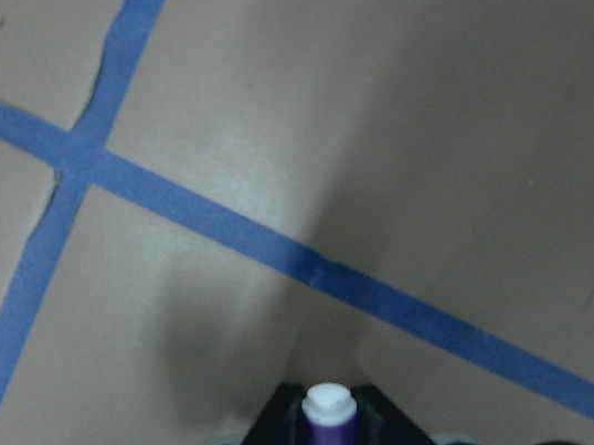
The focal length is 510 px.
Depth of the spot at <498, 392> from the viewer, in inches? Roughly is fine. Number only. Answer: 6
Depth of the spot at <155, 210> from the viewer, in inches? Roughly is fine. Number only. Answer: 5
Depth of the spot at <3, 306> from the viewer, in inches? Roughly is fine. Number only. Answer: 6
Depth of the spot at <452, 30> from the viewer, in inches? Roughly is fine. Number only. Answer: 5
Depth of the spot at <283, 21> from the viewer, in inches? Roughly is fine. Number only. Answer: 5
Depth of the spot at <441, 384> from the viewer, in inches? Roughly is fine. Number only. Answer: 6
